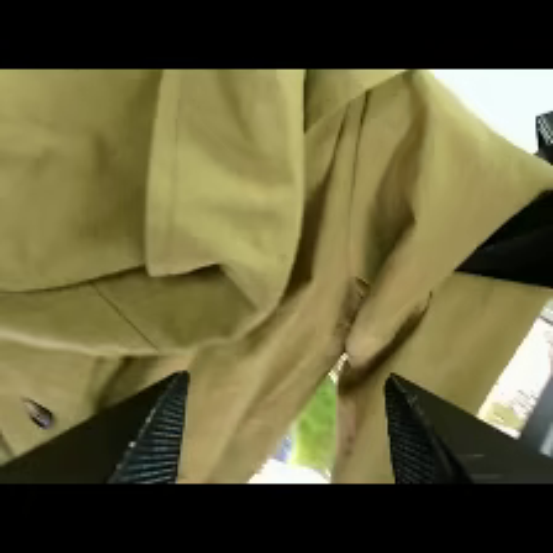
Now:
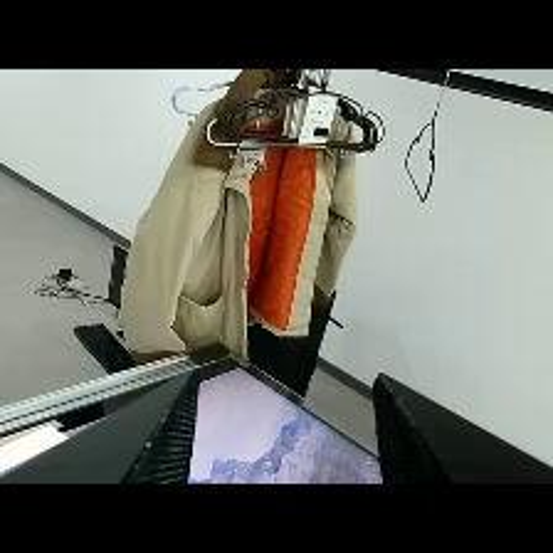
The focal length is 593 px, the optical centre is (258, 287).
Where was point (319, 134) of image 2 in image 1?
out of view
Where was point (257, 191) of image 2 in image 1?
out of view
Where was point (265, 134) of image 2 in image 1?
out of view
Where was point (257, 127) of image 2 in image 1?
out of view
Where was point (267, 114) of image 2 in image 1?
out of view
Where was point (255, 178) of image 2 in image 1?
out of view
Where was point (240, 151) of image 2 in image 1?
out of view
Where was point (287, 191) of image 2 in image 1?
out of view
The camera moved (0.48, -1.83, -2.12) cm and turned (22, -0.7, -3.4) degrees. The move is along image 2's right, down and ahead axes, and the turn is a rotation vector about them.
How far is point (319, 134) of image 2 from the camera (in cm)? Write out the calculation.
Same point in image 1: out of view, so can't triangulate
Depth ≈ 125.7 cm
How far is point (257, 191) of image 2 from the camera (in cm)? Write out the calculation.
Same point in image 1: out of view, so can't triangulate
Depth ≈ 132.8 cm
